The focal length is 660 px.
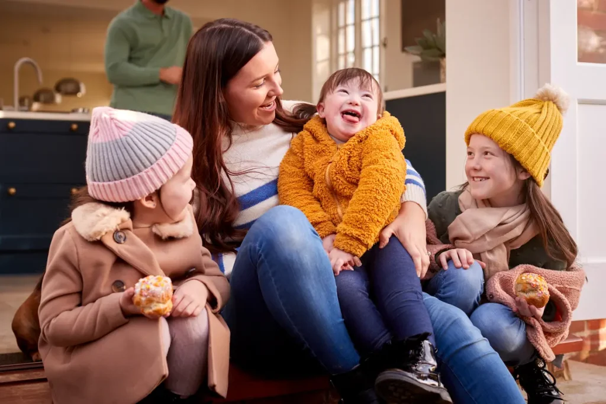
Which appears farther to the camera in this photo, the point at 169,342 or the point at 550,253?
the point at 550,253

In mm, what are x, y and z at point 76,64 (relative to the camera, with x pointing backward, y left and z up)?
(-7781, 2672, 1617)

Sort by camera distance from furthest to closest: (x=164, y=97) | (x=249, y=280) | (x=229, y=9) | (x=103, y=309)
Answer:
(x=229, y=9), (x=164, y=97), (x=249, y=280), (x=103, y=309)

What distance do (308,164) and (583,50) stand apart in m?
1.30

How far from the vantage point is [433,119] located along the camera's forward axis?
10.3ft

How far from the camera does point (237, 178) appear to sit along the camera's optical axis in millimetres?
1637

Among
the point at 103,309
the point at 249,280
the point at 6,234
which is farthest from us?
the point at 6,234

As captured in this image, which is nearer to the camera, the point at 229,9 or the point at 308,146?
the point at 308,146

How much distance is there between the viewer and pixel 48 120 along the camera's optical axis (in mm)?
4258

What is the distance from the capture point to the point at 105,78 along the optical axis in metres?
8.34

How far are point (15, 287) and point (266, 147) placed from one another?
266cm

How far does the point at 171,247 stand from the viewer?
1.27 metres

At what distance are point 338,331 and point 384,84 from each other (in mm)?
3274

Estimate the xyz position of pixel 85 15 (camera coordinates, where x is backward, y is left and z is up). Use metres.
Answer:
(-6.29, 2.07, 1.77)

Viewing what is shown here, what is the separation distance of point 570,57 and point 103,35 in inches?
249

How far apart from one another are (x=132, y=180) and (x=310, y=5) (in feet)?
16.5

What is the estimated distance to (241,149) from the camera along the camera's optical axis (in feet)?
5.48

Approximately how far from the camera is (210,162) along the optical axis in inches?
62.5

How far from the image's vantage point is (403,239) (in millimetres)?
1424

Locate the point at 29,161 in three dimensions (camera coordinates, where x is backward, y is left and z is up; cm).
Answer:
(-426, 176, 26)

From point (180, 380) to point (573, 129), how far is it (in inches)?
65.4

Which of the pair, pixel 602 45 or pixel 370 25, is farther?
pixel 370 25

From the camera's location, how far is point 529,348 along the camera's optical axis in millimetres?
1525
